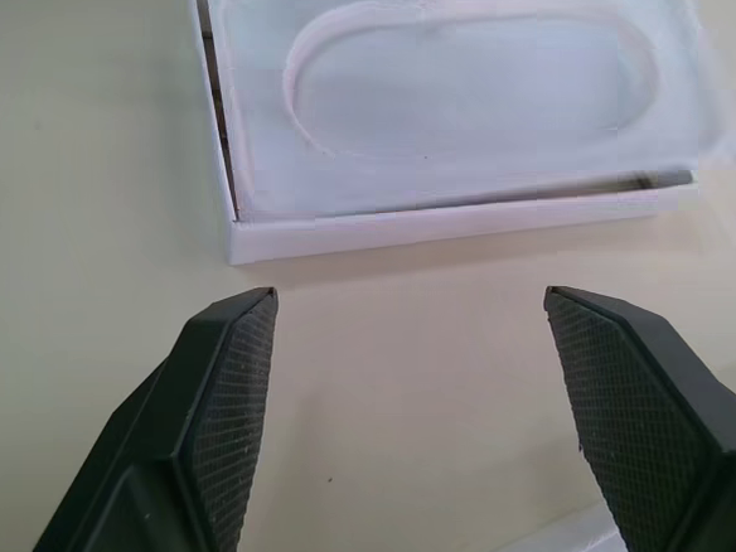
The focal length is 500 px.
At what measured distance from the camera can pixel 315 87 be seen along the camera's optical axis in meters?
0.159

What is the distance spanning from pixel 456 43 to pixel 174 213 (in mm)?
111

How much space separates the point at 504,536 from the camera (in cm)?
13.2

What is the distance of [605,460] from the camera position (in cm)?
7.6

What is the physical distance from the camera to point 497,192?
15.5 centimetres

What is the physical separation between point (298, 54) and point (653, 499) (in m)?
0.148

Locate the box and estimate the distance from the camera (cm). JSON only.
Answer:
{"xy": [451, 227], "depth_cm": 16.3}

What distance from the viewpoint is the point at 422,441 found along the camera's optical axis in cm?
13.6

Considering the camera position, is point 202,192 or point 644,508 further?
point 202,192

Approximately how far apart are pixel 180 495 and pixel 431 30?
163 millimetres

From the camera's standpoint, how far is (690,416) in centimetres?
5.9

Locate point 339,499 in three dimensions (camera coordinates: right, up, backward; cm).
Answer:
(-0.7, -5.3, -11.8)

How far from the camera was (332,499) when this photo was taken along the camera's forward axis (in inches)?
4.60

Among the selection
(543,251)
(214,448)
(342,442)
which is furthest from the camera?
(543,251)

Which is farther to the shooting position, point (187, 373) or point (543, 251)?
point (543, 251)

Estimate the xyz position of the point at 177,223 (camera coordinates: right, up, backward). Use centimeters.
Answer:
(-5.9, 1.6, -15.3)

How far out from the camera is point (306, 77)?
0.159m

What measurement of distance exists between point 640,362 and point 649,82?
14.6 centimetres
